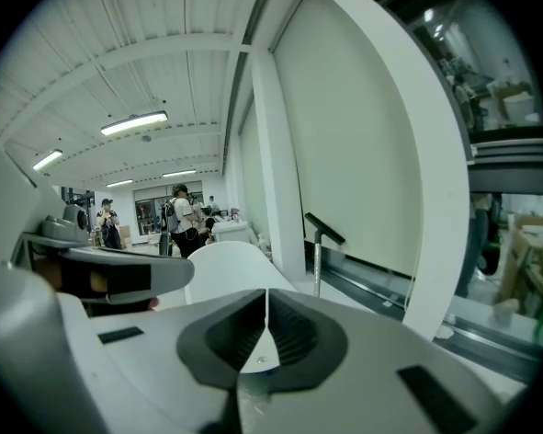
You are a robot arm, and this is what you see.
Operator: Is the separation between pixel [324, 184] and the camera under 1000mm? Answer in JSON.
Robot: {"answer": true}
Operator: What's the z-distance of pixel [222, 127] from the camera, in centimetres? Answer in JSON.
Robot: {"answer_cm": 237.3}
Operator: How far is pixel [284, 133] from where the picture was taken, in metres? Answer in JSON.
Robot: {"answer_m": 0.946}
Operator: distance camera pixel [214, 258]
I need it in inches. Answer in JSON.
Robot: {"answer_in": 48.8}
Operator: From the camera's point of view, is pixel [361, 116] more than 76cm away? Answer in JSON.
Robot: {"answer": false}
